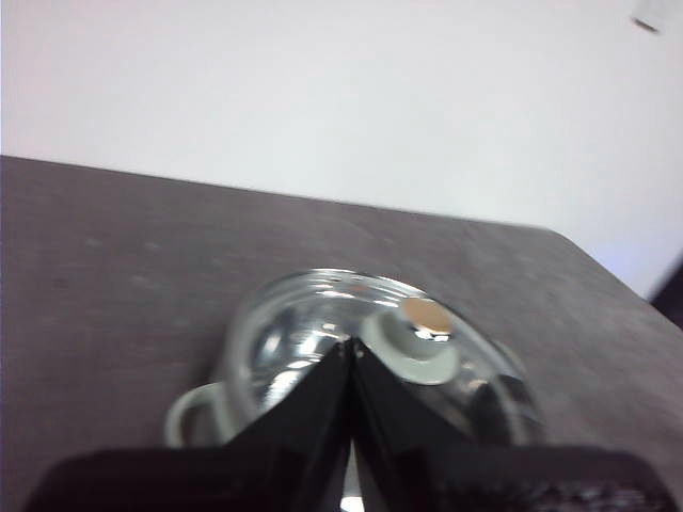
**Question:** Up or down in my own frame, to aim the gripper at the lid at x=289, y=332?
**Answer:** Go down.

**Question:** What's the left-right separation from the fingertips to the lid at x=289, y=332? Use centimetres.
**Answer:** Around 4.9 centimetres to the left.

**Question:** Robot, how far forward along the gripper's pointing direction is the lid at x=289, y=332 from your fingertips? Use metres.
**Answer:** About 0.231 metres.

